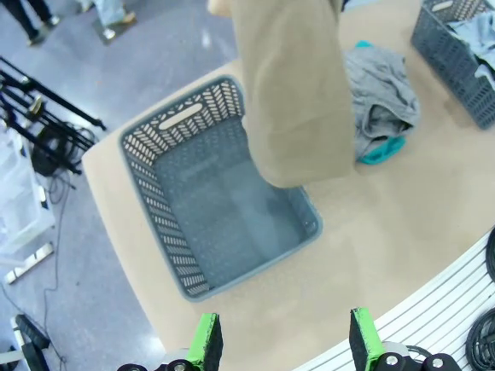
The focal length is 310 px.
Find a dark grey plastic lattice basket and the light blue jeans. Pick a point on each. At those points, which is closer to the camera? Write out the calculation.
Dark grey plastic lattice basket: pixel (223, 224), depth ~ 55.3 cm
Light blue jeans: pixel (111, 11), depth ~ 153.8 cm
Depths: 55.3 < 153.8
Closer to the camera: dark grey plastic lattice basket
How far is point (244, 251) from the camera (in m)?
0.541
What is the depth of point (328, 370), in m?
0.619
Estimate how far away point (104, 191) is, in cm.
58.3
